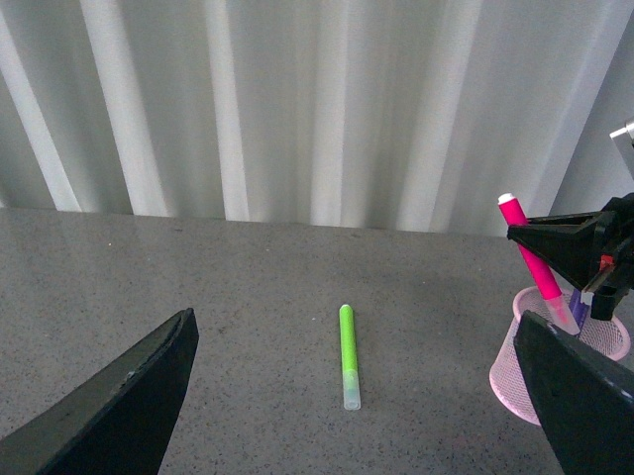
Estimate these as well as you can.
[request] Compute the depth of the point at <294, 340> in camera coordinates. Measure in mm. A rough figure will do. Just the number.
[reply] 442
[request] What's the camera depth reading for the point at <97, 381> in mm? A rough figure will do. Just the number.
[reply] 71
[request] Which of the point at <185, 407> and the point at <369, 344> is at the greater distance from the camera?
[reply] point at <369, 344>
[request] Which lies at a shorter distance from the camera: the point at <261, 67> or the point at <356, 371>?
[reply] point at <356, 371>
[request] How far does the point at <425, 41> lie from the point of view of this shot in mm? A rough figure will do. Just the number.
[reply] 521
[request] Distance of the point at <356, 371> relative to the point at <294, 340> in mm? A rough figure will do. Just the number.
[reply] 80
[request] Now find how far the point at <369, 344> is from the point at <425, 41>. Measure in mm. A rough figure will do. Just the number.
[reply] 399
